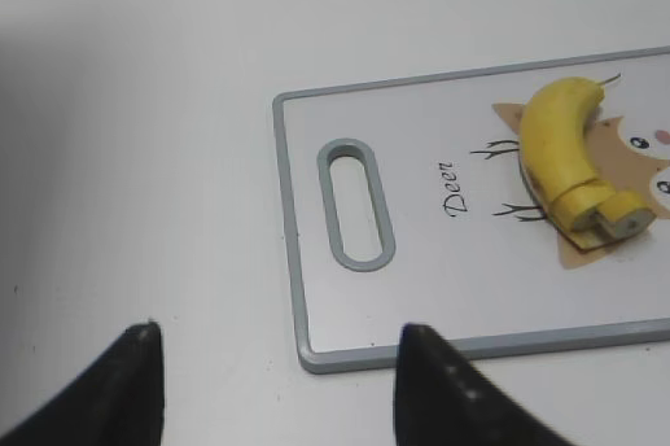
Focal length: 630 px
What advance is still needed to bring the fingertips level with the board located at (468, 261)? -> Roughly 24.4 cm ahead of the tips.
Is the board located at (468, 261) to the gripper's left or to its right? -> Right, as far as I can tell.
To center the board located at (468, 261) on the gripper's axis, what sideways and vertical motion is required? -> The gripper should go 11.6 cm to the right and 9.3 cm down.
